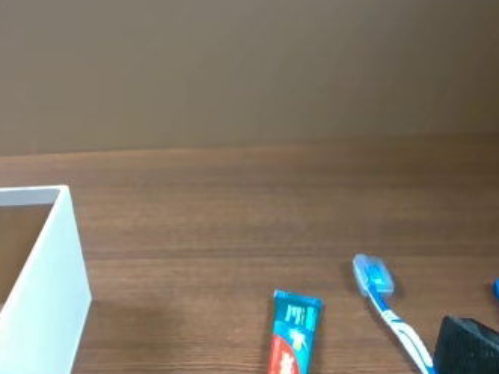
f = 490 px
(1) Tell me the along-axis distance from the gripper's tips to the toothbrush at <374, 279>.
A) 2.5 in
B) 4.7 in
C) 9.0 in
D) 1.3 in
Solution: C) 9.0 in
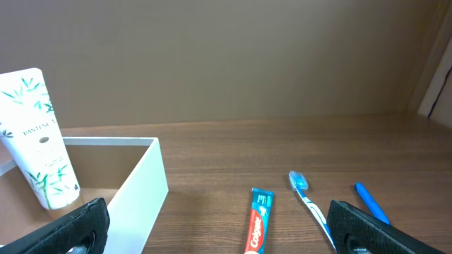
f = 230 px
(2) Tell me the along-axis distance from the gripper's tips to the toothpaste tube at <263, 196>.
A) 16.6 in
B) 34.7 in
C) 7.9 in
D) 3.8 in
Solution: C) 7.9 in
